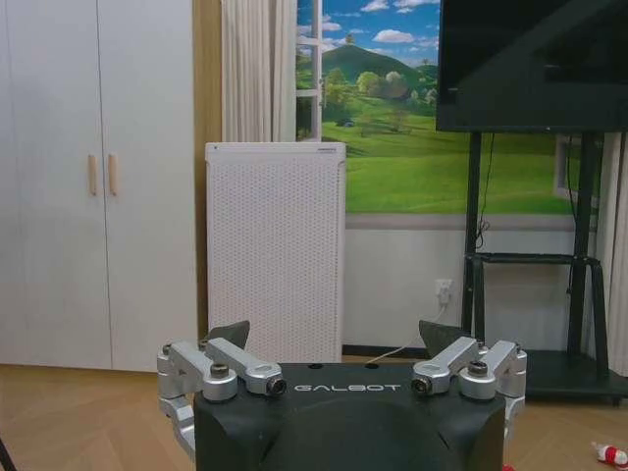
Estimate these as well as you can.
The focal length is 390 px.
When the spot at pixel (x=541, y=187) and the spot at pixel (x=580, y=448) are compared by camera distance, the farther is the spot at pixel (x=541, y=187).
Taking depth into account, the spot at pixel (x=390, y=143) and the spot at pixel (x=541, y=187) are 0.78 m apart.
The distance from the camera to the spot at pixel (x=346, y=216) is 2.03 m.
